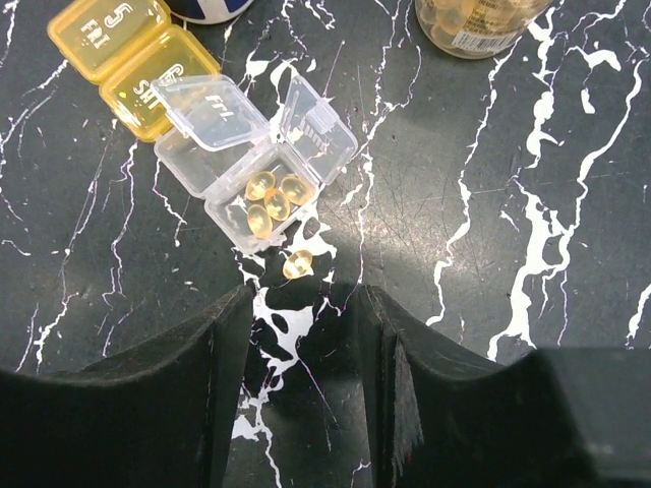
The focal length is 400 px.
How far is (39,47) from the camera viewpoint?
0.563 feet

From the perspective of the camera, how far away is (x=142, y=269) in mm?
171

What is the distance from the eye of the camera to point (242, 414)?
0.562 ft

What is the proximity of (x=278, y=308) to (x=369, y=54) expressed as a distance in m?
0.117

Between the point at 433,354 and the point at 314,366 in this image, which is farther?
the point at 314,366

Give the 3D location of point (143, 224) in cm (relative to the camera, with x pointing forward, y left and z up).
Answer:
(17.2, 7.9, 1.0)

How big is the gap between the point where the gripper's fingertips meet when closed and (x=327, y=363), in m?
0.041

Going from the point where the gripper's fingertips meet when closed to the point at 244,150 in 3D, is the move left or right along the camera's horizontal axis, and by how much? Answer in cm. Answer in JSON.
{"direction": "left", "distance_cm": 2.5}

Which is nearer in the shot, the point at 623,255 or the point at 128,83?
the point at 128,83

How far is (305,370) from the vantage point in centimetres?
17.2

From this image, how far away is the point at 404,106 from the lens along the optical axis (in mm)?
174

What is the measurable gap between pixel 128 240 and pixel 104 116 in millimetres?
55

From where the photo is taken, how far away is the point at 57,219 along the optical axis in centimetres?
17.1

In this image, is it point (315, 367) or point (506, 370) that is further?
point (315, 367)

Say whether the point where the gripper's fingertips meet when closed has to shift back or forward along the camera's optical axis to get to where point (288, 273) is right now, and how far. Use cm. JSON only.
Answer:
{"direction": "forward", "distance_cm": 2.3}

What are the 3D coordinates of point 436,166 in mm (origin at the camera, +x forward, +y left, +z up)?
(174, -48, 35)

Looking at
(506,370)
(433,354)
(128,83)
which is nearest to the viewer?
(506,370)

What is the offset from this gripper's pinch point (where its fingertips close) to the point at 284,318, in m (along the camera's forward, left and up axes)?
(0.023, 0.010, -0.014)

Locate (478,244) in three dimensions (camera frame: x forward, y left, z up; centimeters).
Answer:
(17.4, -6.6, 0.1)

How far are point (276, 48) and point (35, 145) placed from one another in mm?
113

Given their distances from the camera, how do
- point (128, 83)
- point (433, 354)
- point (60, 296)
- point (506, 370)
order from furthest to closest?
point (60, 296) → point (128, 83) → point (433, 354) → point (506, 370)

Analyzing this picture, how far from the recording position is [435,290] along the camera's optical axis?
0.173m

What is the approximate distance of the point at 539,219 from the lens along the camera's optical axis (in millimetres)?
174

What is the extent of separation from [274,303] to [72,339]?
8.8cm

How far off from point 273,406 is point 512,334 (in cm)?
10.8

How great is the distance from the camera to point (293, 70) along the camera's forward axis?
17.3 cm

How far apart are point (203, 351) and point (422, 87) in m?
0.144
